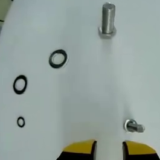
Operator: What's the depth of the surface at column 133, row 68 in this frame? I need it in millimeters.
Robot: About 194 mm from the camera.
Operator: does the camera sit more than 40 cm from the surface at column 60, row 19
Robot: No
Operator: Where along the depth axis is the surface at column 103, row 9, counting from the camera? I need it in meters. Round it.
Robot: Close to 0.16 m.
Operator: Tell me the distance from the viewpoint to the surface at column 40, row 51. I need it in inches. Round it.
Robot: I'd say 9 in.
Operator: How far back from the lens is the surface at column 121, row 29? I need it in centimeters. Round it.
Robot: That's 22 cm.
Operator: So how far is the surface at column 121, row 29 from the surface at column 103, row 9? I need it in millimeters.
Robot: I'd say 72 mm.
